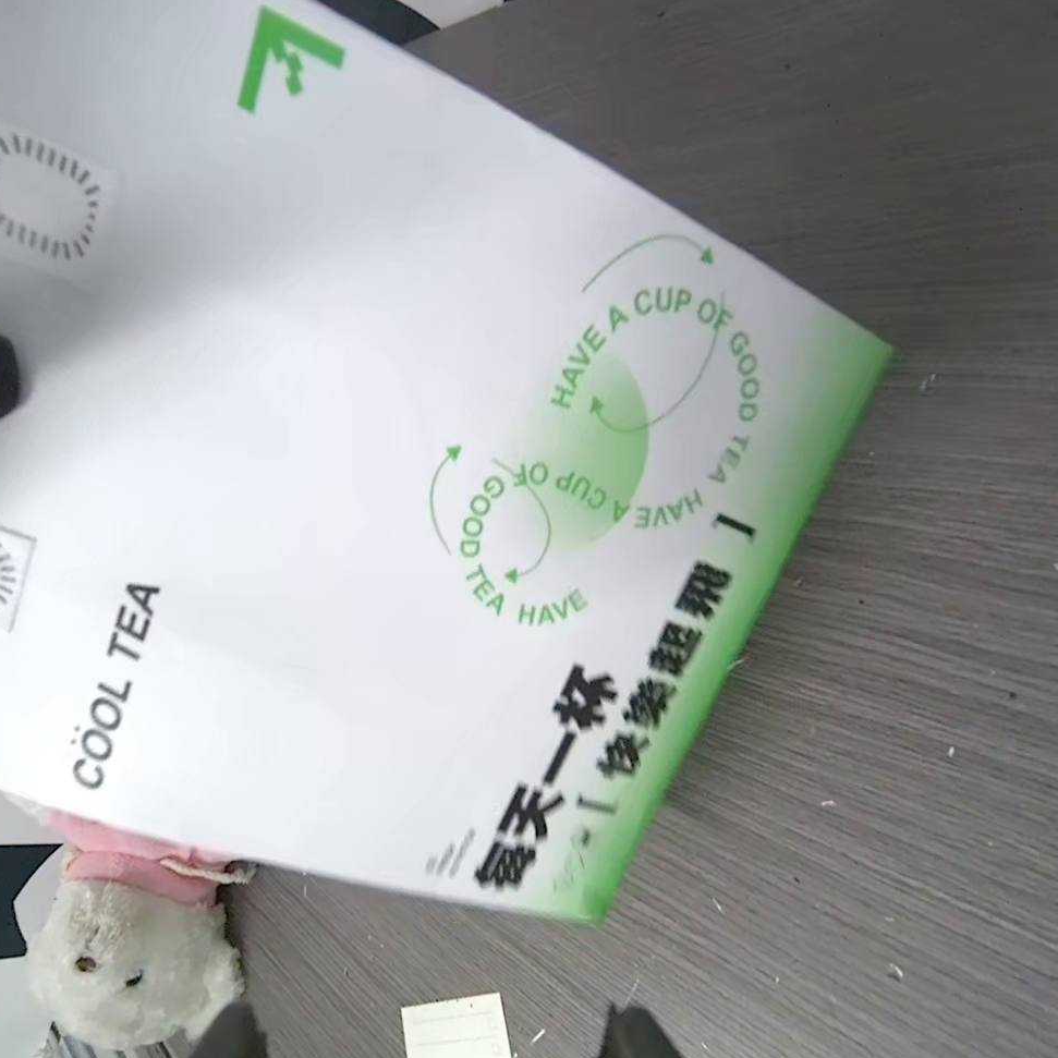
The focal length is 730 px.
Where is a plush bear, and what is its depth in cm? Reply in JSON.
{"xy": [132, 959], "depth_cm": 44.8}
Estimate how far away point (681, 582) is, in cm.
22.5
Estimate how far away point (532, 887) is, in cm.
23.4
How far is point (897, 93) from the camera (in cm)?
28.8
